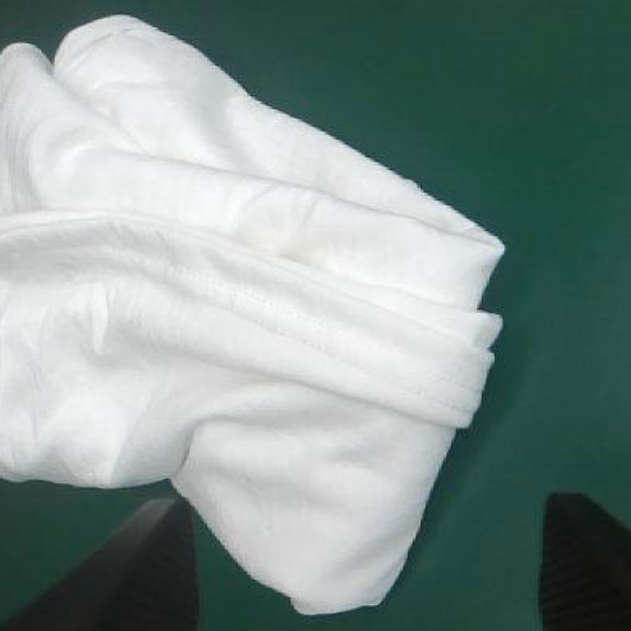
how far to the cloth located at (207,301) from the fingertips
I need it in centimeters. Roughly is fine. 13 cm
